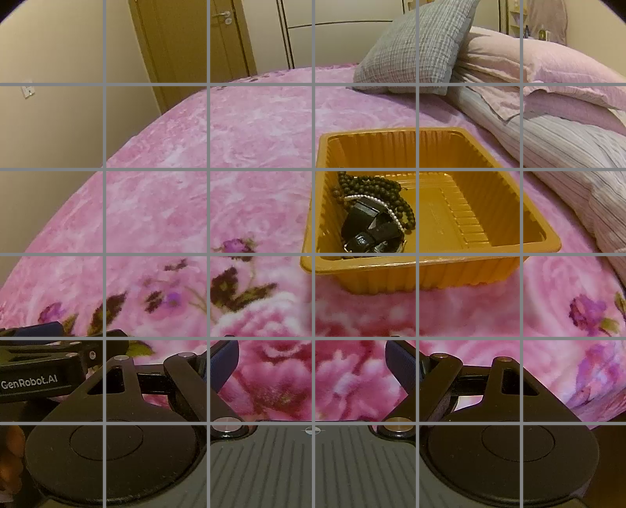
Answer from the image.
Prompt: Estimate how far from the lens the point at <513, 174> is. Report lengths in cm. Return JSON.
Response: {"value_cm": 37.4}

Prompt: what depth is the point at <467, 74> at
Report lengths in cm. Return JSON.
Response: {"value_cm": 54.5}

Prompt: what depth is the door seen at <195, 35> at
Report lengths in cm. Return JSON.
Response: {"value_cm": 154.3}

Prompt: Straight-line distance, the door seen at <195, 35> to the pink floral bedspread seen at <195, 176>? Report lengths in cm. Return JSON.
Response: {"value_cm": 203.5}

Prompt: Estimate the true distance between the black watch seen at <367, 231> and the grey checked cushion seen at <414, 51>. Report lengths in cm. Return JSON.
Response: {"value_cm": 60.7}

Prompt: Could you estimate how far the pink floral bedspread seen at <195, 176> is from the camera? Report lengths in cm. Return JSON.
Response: {"value_cm": 48.2}

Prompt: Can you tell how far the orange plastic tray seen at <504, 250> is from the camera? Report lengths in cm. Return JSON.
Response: {"value_cm": 18.2}

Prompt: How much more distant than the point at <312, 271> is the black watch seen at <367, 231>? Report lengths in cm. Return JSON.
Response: {"value_cm": 3.1}

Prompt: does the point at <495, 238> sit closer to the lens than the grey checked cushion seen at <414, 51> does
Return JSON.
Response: {"value": true}

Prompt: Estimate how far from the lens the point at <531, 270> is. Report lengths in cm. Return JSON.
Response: {"value_cm": 23.7}

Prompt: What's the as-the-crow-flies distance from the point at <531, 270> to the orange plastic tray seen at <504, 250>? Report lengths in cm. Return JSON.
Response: {"value_cm": 9.9}

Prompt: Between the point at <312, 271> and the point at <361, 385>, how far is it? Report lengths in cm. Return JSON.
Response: {"value_cm": 8.7}

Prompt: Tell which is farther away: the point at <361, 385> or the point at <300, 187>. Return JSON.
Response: {"value": "point at <300, 187>"}

